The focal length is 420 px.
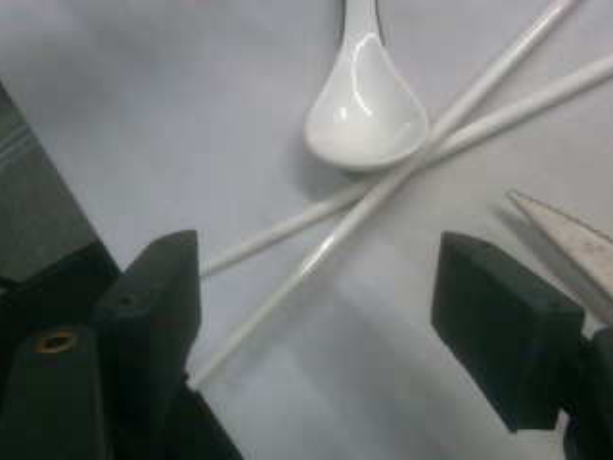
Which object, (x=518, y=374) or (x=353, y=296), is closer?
(x=518, y=374)

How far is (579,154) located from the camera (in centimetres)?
15.3

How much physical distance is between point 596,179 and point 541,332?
0.11m

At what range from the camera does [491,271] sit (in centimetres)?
7.9

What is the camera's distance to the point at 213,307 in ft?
0.46

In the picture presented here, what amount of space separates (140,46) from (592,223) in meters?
0.21

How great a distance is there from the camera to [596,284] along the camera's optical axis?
12.6cm

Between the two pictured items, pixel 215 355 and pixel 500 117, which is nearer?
pixel 215 355

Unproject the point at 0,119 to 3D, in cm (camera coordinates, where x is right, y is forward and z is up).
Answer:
(-86.1, 111.2, 31.1)

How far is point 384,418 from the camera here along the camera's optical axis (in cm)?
12.1

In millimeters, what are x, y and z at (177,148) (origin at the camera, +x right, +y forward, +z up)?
(-55, 173, 34)

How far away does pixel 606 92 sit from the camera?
6.41 inches

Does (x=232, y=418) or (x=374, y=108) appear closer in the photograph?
(x=232, y=418)

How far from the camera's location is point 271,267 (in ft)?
0.48

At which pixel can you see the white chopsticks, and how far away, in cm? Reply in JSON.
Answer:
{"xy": [385, 186], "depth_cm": 15.3}

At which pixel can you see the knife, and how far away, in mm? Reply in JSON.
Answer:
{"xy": [612, 261], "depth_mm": 127}

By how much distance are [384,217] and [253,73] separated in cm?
9.2

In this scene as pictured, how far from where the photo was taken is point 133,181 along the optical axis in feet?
0.55

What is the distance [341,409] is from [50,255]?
99.2 centimetres
